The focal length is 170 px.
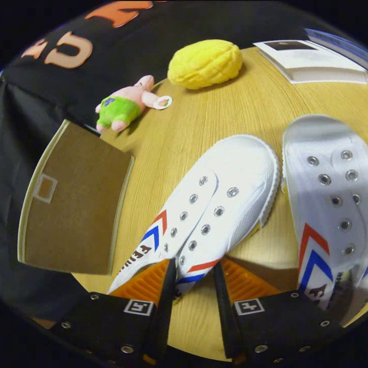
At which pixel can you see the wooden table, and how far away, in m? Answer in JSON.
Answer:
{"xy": [222, 107], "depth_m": 0.243}

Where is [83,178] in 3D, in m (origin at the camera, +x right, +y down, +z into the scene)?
(-0.162, -0.012, 0.236)

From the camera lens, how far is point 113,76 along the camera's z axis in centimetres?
59.6

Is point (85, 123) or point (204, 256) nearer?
point (204, 256)

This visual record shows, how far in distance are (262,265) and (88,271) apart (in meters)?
0.254

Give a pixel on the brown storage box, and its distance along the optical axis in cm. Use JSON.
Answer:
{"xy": [73, 204], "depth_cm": 21.4}

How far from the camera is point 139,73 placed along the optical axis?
58.2cm

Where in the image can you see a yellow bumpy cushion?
(205,64)

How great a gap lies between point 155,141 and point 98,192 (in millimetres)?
155

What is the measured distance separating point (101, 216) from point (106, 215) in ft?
0.037

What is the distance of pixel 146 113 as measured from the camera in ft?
1.402

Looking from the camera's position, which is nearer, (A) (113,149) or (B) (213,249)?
(B) (213,249)

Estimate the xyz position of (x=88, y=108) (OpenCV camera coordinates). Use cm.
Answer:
(-59.9, -53.6, 82.0)

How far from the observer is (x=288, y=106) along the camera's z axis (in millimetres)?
167

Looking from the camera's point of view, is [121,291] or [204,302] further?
[204,302]

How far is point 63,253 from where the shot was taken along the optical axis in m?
0.180

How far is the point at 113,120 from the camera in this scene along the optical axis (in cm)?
38.4

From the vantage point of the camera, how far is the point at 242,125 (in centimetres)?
20.1

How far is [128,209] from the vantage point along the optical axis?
0.892 feet

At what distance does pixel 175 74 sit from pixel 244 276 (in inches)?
14.29
